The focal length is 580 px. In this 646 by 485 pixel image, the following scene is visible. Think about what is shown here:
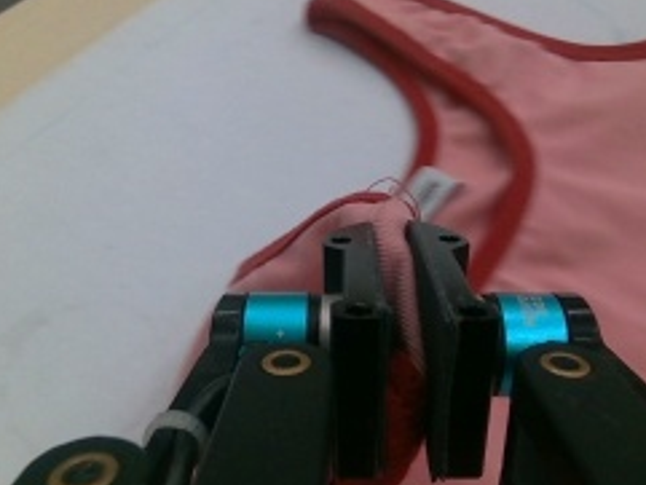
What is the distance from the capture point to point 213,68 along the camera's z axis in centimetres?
26.5

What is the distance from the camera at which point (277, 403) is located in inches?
2.54

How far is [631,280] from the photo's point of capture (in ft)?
0.64

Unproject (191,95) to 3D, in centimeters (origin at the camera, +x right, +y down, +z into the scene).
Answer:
(-5.6, -6.3, 25.5)

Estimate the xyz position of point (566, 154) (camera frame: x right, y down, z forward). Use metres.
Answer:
(0.093, -0.034, 0.220)

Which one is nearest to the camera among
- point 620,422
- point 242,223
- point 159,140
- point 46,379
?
point 620,422

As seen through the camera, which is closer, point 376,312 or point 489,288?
point 376,312

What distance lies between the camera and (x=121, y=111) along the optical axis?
0.819 feet

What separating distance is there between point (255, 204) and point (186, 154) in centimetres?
4.0

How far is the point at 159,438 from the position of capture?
6.5 cm

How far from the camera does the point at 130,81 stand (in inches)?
10.23

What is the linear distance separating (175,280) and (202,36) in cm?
13.5

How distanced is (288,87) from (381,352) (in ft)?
0.64

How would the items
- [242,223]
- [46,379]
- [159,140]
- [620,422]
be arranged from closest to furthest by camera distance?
1. [620,422]
2. [46,379]
3. [242,223]
4. [159,140]

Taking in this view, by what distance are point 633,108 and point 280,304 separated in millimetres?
208

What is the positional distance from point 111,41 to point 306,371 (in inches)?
9.94

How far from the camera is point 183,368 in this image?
0.596 feet

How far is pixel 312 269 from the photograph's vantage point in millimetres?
122

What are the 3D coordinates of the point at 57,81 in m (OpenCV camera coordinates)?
(-0.116, -0.070, 0.261)

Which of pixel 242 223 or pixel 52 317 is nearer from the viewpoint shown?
pixel 52 317

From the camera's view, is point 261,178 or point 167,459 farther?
point 261,178

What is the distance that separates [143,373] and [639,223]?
0.18 metres

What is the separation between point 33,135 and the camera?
24.2 cm
